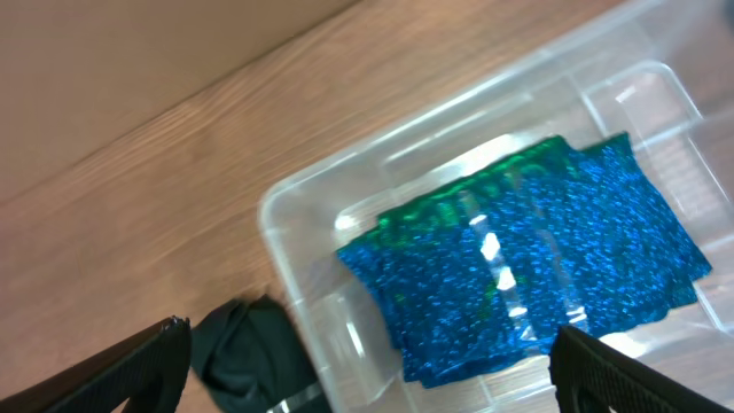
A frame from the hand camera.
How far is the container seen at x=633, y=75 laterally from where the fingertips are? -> 25 cm to the right.
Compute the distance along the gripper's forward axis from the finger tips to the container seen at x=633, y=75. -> 30 cm.
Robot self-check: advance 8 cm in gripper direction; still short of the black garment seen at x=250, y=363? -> Yes.
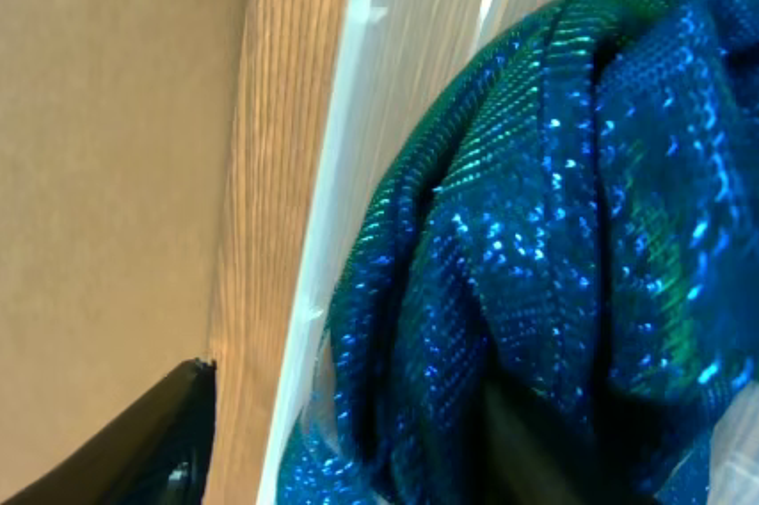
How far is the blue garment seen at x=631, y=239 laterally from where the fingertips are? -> 4 cm to the right.
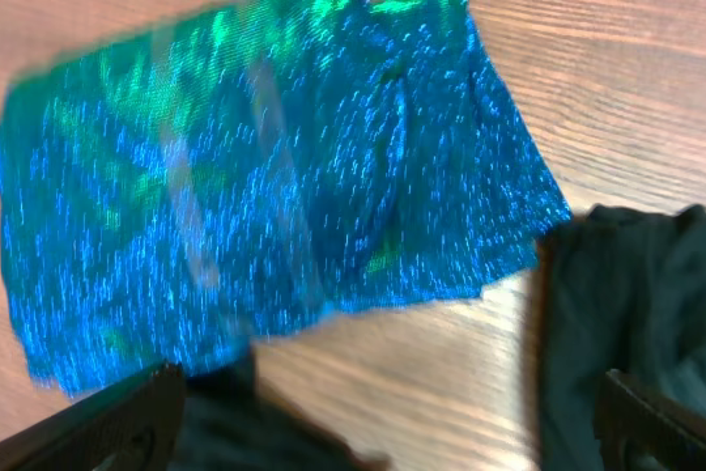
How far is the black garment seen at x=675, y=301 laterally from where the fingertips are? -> 10 cm to the right.
